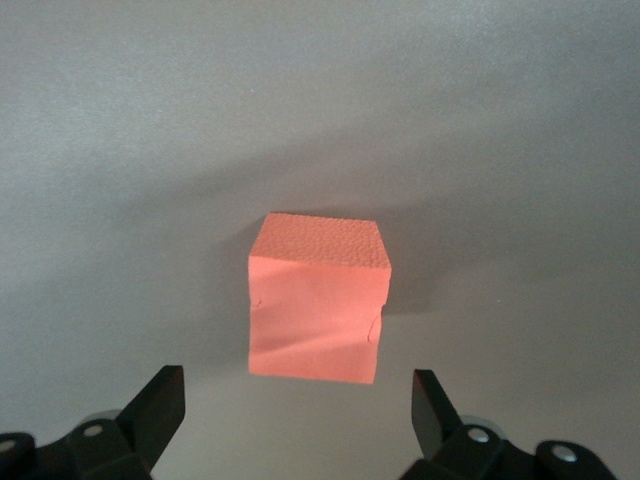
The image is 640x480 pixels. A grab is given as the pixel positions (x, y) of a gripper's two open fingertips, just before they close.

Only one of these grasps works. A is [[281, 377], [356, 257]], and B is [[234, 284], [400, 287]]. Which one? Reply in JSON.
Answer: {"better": "B", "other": "finger_hits_object"}

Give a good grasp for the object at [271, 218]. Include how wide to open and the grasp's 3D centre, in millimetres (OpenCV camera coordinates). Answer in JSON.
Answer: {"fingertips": [[238, 283], [396, 295]], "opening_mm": 79, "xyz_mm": [-3, 23, 194]}

